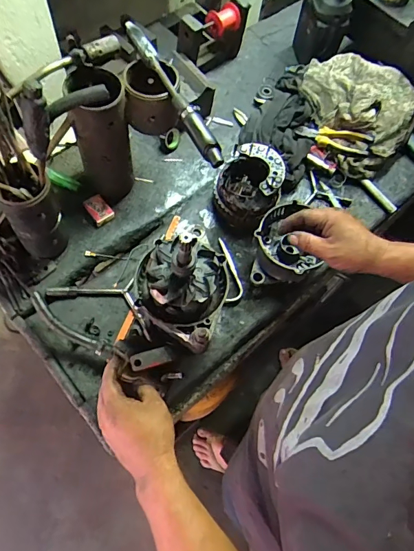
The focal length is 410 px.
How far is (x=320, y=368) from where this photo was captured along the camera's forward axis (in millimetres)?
412

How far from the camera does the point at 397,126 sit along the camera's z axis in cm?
83.4

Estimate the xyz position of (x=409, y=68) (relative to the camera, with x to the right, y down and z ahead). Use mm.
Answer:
(418, -428, 841)

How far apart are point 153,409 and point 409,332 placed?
0.341 metres

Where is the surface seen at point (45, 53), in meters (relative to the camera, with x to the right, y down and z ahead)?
(-0.342, -0.470, 0.864)

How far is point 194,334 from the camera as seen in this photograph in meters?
0.529

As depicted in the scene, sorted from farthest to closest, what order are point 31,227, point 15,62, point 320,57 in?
point 320,57, point 15,62, point 31,227

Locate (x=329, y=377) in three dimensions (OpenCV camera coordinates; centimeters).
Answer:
(11.8, 9.8, 39.3)

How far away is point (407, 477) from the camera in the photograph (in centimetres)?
22.8

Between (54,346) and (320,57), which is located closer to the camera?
(54,346)

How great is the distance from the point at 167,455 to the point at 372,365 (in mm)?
293

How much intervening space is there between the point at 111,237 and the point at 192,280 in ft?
0.999

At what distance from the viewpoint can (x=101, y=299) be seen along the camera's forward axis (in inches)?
28.90

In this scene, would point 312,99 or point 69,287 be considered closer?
point 69,287

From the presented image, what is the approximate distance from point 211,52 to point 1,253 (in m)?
0.648

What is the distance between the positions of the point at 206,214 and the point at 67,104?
0.355 m

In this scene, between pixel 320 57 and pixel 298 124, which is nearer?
pixel 298 124

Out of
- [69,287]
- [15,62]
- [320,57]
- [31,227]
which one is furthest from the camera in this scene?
[320,57]

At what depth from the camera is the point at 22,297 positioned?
0.707m

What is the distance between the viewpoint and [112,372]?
0.573 m

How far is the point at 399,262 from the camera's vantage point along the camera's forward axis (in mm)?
542

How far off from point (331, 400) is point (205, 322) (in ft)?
0.774

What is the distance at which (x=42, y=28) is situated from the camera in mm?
822
